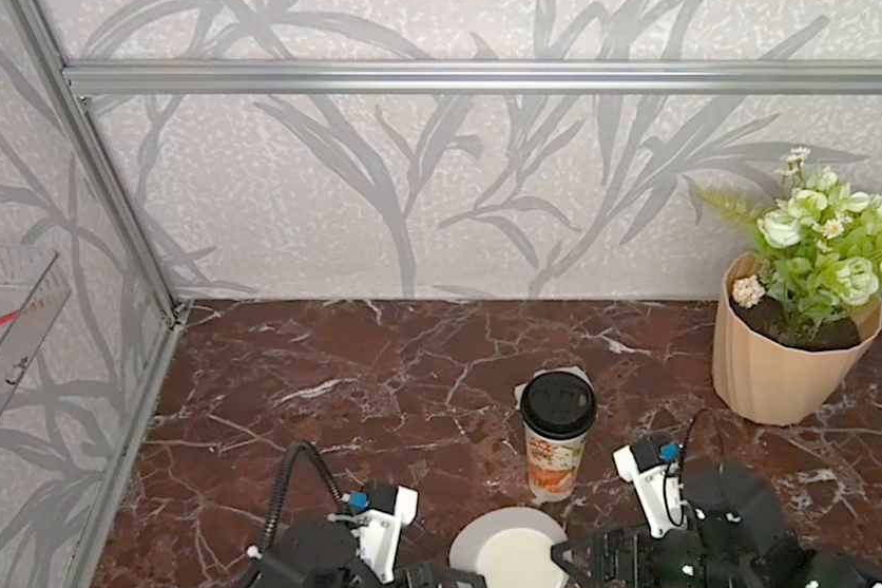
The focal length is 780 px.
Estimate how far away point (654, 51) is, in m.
0.958
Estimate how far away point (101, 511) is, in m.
1.053
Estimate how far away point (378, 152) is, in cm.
106.9
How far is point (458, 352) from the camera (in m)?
1.174
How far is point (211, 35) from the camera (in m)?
0.939
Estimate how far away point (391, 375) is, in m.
1.144
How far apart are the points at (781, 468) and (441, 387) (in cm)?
48.3
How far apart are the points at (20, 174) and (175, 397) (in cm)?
35.0
